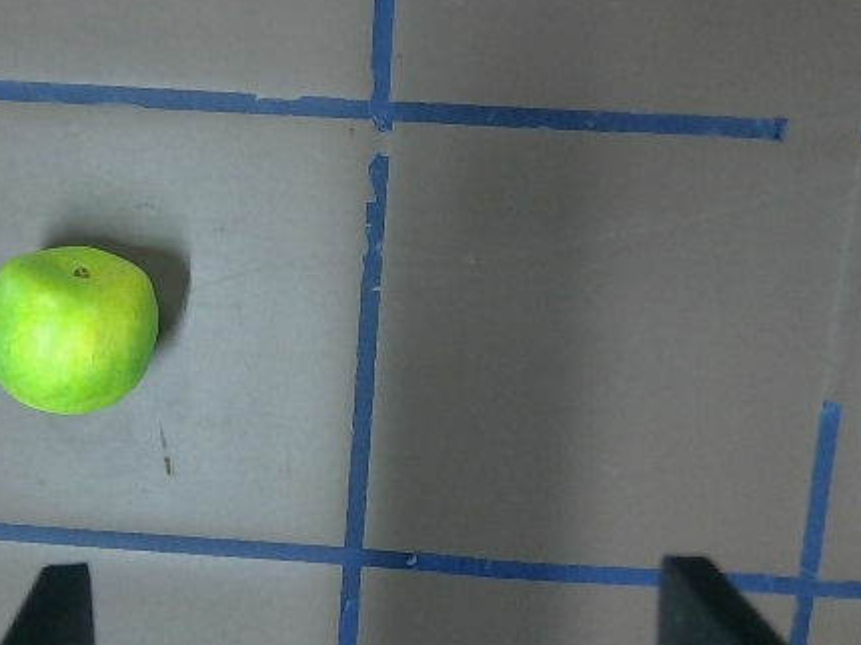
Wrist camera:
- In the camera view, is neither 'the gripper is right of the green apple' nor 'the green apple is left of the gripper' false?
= yes
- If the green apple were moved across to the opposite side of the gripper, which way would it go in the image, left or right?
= right
